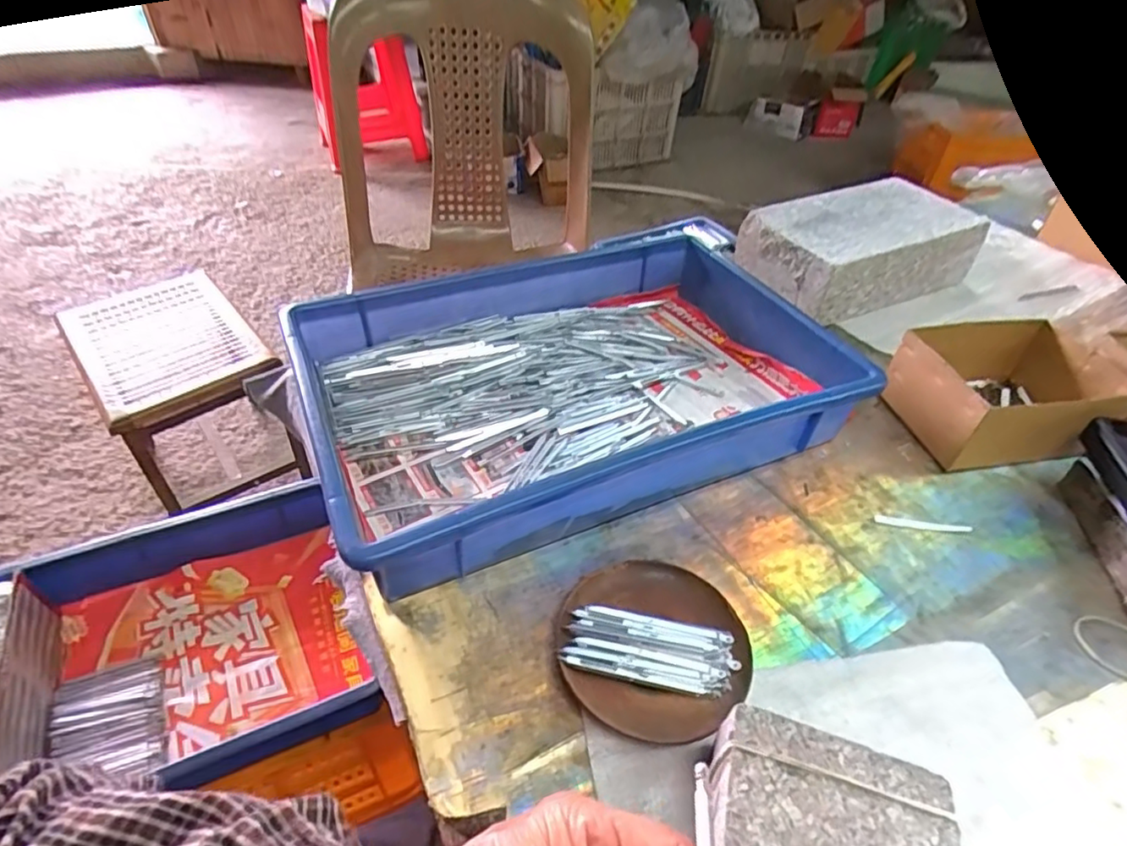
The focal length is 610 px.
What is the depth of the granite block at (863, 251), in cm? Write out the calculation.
Edges: (753, 275), (990, 220)
Actual size ~ 28.2 cm
Size in pixels = sqrt((990 - 753)**2 + (275 - 220)**2) = 243 px
Depth = focal length * actual size / size in pixels = 610 * 28.2 / 243 = 70.8 cm
